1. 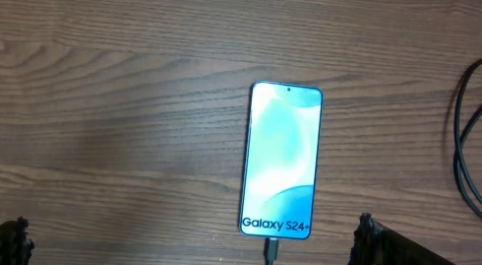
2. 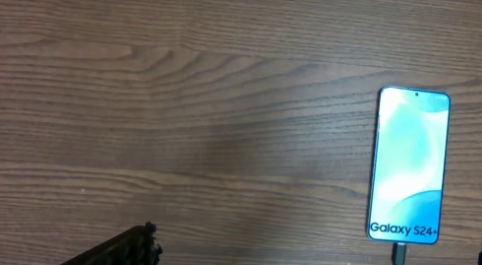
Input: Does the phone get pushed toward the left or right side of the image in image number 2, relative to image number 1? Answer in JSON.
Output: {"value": "right"}
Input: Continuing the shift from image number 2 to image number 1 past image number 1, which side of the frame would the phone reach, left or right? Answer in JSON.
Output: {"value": "left"}
